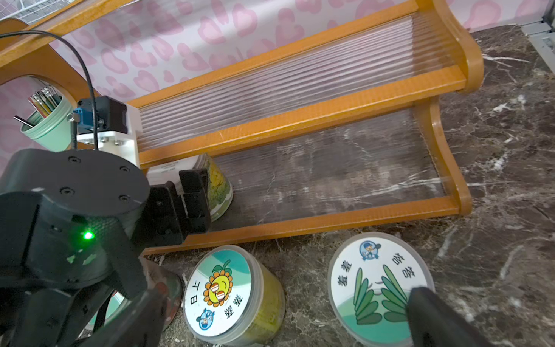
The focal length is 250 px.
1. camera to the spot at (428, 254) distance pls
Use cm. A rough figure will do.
Approximately 29 cm.
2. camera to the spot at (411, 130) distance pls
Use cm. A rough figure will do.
Approximately 38 cm.
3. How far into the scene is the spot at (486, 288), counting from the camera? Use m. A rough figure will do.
Approximately 0.26 m.
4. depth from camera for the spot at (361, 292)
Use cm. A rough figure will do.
Approximately 22 cm.
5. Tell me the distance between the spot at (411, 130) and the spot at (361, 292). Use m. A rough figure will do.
Approximately 0.26 m.
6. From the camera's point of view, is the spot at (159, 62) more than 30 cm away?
Yep.
